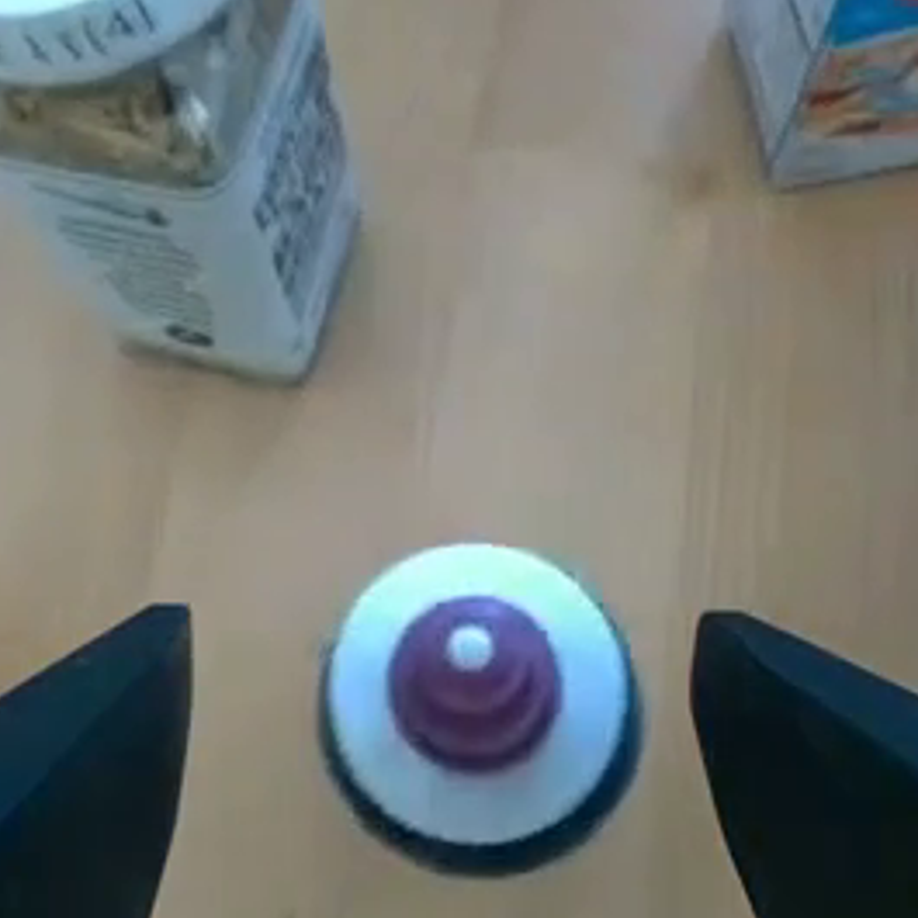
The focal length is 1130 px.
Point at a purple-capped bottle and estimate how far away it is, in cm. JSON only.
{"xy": [479, 708], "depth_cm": 9.3}
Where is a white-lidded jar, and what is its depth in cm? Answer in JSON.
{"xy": [126, 84], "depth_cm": 13.4}
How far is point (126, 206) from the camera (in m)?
0.156
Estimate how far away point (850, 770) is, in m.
0.078
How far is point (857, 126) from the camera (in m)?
0.198
